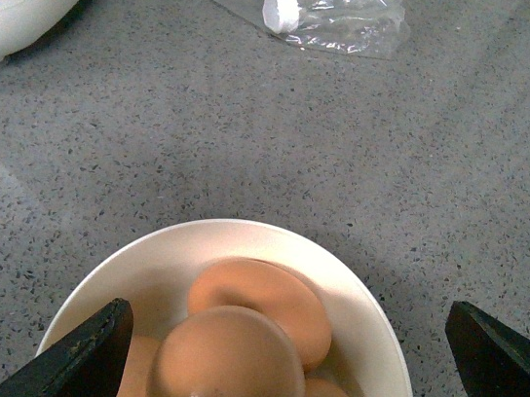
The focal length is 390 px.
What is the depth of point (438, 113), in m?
0.264
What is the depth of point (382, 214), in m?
0.213
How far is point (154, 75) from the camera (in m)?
0.250
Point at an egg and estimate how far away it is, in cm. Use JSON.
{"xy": [226, 382], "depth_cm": 8.6}
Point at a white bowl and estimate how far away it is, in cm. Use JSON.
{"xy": [150, 272], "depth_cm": 14.1}
